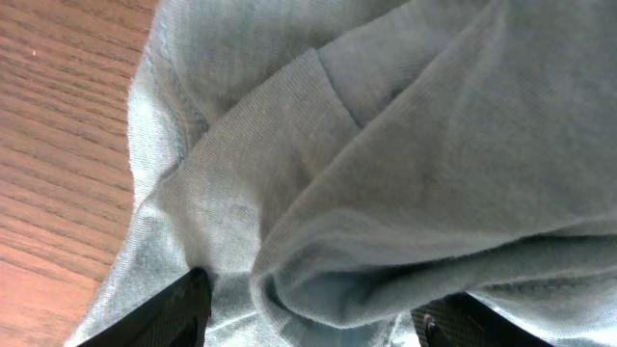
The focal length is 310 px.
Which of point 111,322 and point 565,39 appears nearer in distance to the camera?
point 565,39

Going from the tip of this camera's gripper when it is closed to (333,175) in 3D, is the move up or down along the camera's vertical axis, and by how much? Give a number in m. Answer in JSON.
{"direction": "up", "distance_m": 0.033}

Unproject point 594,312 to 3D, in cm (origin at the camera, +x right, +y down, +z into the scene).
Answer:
(7.5, 3.7, 8.2)

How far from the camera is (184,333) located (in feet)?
0.26

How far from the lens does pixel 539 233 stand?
75 millimetres

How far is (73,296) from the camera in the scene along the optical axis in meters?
0.11

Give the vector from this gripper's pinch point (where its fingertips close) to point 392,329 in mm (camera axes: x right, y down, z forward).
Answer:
(26, 15, 2)

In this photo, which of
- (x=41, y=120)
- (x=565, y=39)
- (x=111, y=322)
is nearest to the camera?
(x=565, y=39)

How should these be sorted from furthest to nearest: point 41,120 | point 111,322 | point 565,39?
point 111,322, point 41,120, point 565,39

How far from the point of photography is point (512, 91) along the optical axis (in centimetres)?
6.6

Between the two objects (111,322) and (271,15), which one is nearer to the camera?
(271,15)

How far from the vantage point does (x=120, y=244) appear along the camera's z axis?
10.0cm

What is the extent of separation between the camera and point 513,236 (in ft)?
0.25

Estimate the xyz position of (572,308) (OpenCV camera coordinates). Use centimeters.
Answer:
(6.9, 3.6, 8.2)

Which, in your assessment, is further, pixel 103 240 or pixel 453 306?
pixel 103 240

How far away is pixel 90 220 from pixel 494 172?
0.374 ft

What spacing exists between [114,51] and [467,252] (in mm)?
98

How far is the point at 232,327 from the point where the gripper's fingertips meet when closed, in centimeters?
3.1

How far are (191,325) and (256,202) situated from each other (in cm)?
3.6

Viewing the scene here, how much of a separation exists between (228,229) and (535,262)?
80mm

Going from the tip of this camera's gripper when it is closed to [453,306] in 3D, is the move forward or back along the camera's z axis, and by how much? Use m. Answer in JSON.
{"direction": "back", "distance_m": 0.026}

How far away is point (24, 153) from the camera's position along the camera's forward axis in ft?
0.29

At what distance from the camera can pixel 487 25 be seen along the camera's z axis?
6.2cm

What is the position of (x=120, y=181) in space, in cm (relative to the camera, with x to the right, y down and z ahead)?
(-5.4, 0.2, 8.9)

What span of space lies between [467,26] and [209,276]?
0.304 ft

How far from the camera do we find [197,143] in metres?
0.08
